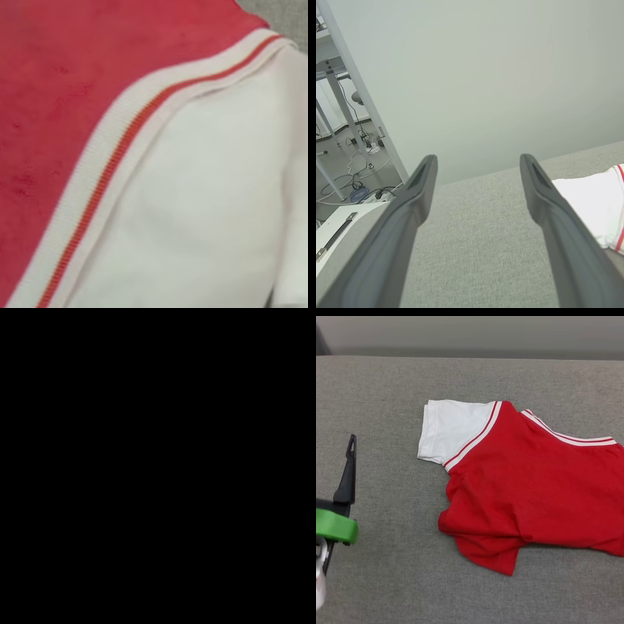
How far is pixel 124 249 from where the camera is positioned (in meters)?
0.149

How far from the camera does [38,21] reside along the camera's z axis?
8.38 inches

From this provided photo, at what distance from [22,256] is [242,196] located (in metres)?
0.071

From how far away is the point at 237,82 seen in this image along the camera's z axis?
0.547 ft

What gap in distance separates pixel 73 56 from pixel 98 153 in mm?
48

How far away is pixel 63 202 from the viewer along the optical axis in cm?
16.7

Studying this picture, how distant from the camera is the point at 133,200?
156 mm

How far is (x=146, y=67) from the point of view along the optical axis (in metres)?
0.187

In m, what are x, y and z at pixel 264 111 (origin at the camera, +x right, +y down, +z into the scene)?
(0.034, -0.014, 0.152)

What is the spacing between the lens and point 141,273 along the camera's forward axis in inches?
5.60

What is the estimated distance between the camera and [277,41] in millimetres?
178

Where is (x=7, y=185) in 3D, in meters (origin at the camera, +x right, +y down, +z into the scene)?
(-0.047, 0.011, 0.181)

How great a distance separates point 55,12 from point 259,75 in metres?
0.091

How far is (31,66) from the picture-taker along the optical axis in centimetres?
19.9

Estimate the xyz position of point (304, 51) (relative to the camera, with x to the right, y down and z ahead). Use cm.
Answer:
(5.7, -4.1, 18.7)
